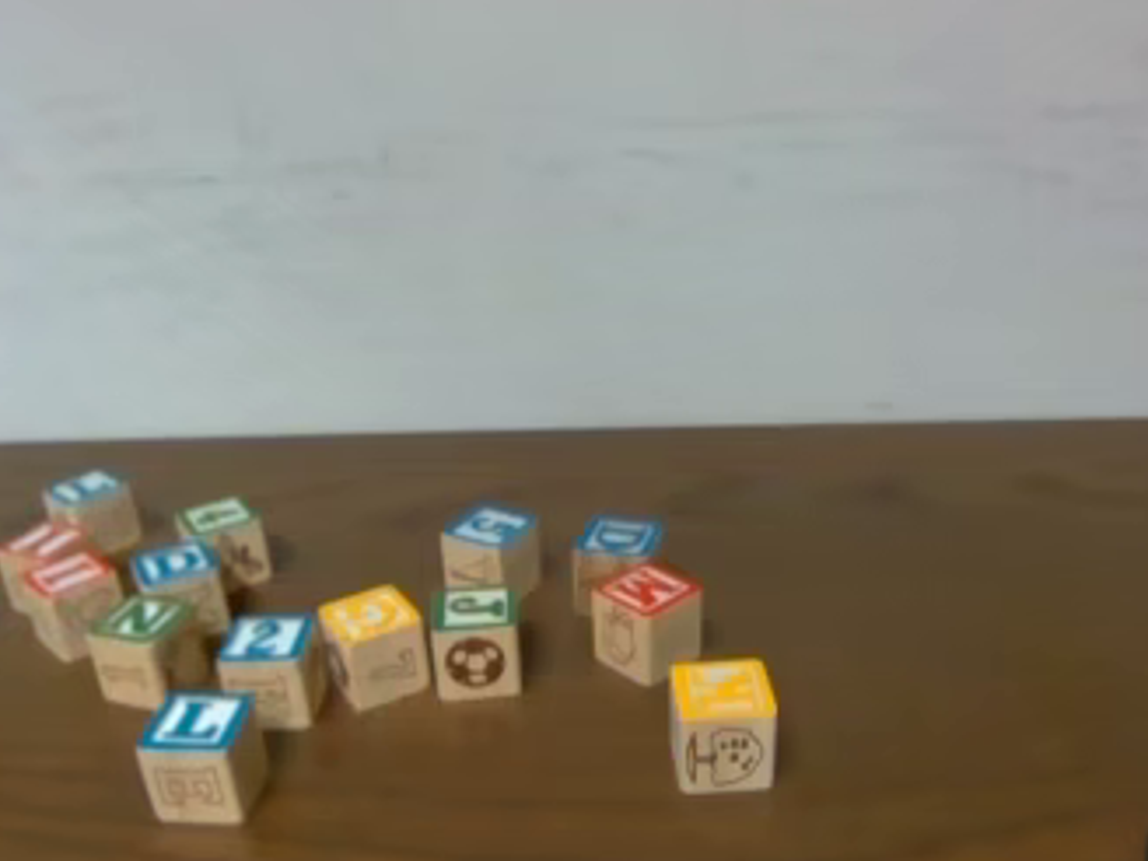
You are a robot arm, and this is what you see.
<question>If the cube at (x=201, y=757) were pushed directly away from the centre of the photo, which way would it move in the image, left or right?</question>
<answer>left</answer>
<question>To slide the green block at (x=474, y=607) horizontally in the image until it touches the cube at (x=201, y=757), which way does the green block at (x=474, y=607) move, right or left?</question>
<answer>left</answer>
